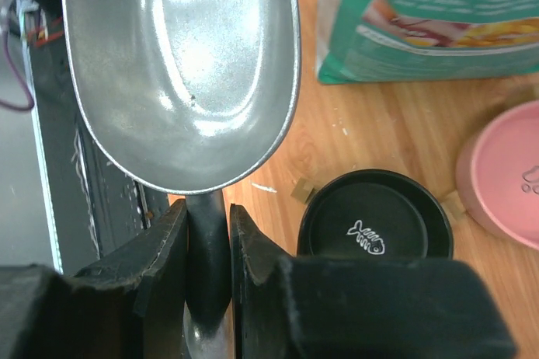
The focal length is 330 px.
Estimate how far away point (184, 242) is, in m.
0.115
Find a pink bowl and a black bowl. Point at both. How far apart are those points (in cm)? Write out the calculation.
Pink bowl: pixel (506, 160), depth: about 29.8 cm
Black bowl: pixel (373, 218), depth: about 31.7 cm
Offset across the image: about 12.5 cm
Depth offset = 31.7 - 29.8 = 1.9 cm
Total distance = sqrt(offset across the image^2 + depth offset^2) = sqrt(12.5^2 + 1.9^2) = 12.6 cm
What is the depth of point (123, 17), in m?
0.127
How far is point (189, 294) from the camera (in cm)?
11.8
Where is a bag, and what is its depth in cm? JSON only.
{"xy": [401, 33], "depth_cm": 21.2}
